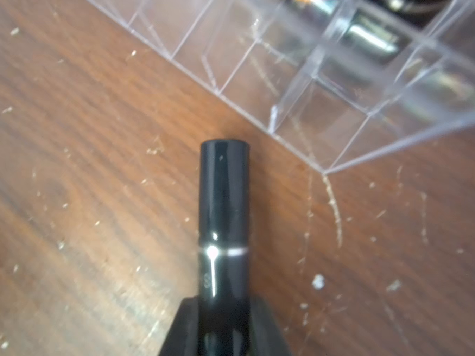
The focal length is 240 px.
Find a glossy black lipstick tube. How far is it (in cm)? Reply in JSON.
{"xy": [223, 157], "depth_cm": 9.5}
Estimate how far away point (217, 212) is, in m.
0.09
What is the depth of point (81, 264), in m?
0.12
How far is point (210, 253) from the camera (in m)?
0.09
